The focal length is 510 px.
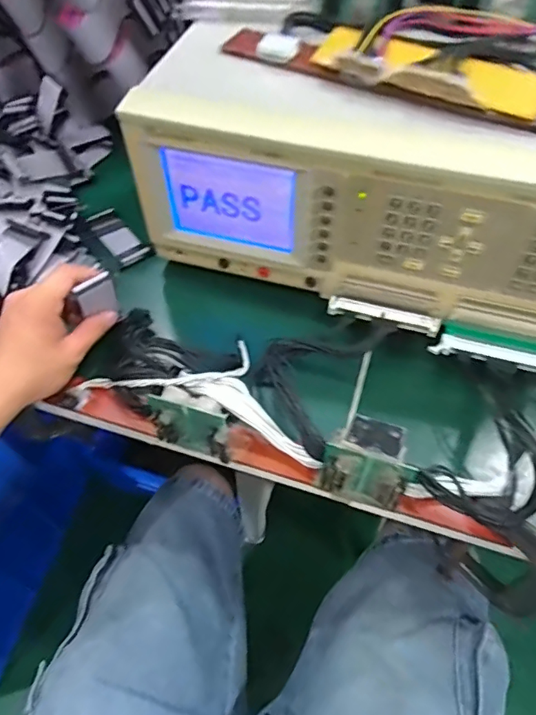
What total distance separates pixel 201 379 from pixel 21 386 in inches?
5.72

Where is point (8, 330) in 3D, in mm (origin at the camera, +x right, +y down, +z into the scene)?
(-214, -22, 420)

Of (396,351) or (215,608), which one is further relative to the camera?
(215,608)

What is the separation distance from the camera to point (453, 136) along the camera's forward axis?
40.4cm

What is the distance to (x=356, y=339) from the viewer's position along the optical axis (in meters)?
0.470

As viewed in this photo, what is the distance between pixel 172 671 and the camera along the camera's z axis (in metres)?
0.483

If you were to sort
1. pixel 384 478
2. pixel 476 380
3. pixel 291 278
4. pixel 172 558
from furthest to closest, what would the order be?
pixel 172 558
pixel 291 278
pixel 476 380
pixel 384 478

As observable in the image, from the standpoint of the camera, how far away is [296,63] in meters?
0.446

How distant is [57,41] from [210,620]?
68.4 centimetres

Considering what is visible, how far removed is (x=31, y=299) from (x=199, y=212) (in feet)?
0.565

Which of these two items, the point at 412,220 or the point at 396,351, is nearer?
the point at 412,220

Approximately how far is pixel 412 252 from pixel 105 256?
32.3 centimetres

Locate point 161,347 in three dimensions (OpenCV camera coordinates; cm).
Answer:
(-10.0, -0.9, 47.7)

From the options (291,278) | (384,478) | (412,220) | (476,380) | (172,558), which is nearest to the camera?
(384,478)

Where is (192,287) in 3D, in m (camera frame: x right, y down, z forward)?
(-0.083, -0.077, 0.563)

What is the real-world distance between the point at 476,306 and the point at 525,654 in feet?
3.297

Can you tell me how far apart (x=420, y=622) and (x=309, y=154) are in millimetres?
438

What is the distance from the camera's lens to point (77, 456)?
987 millimetres

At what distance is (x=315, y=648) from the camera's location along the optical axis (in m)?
0.570

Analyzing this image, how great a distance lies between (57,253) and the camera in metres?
0.535

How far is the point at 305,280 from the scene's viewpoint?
1.706ft

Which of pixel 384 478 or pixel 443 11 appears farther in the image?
pixel 443 11

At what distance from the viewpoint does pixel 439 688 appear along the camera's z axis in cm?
44.9
